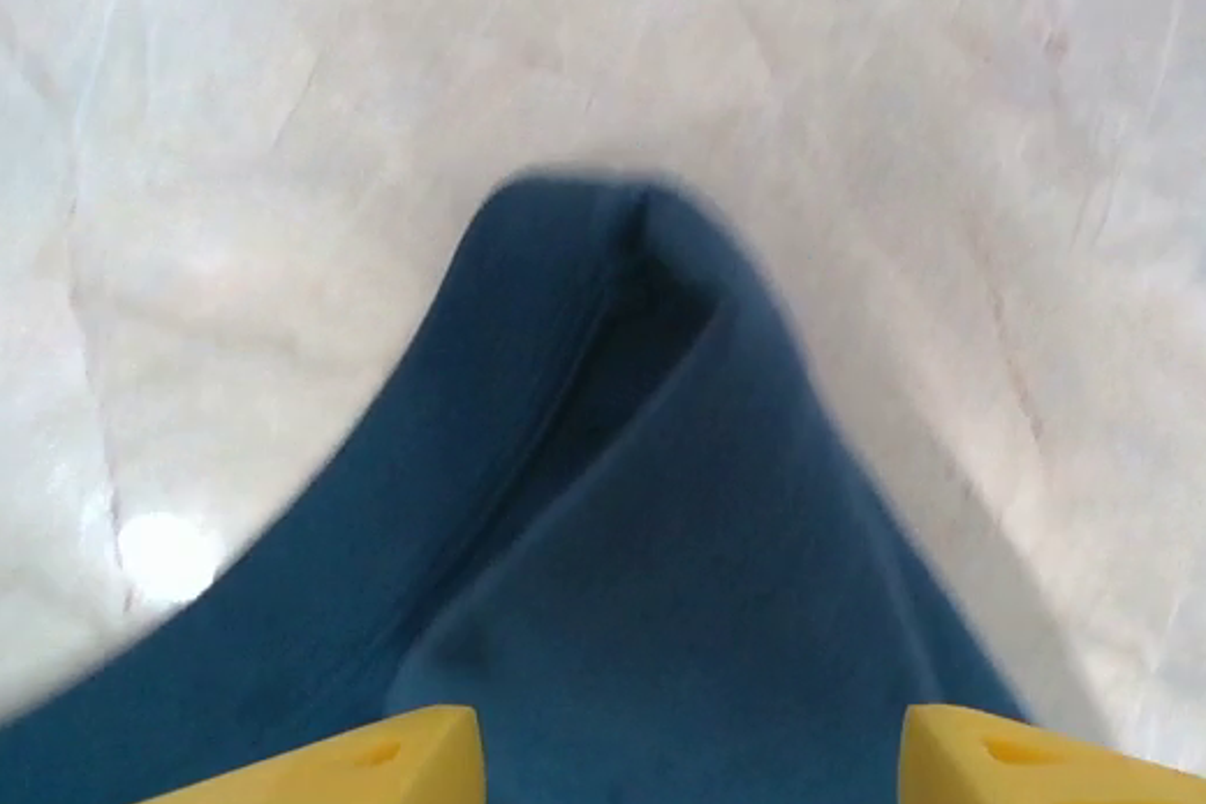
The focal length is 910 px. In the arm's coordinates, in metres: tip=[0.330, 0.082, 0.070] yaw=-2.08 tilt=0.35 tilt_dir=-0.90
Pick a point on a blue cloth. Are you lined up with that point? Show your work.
Blue cloth: at (596, 524)
Where the gripper would land: (646, 599)
Error right in the picture ≈ -0.007 m
Error up in the picture ≈ 0.012 m
Picture right, in the arm's axes = (cos(yaw), sin(yaw)) = (cos(-2.08), sin(-2.08)) = (-0.487, -0.873)
Picture up, in the arm's axes = (-sin(yaw), cos(yaw)) = (0.873, -0.487)
Move = error right × picture right + error up × picture up = -0.007 × (-0.487, -0.873) + 0.012 × (0.873, -0.487) = (0.014, 0.000) m
New position = tip + move = (0.330, 0.082) + (0.014, 0.000) = (0.344, 0.082) m
Length of the move = √(0.014² + 0.000²) = 0.014 m
Lined up (within 0.02 m)? 0.014 < 0.02, so yes
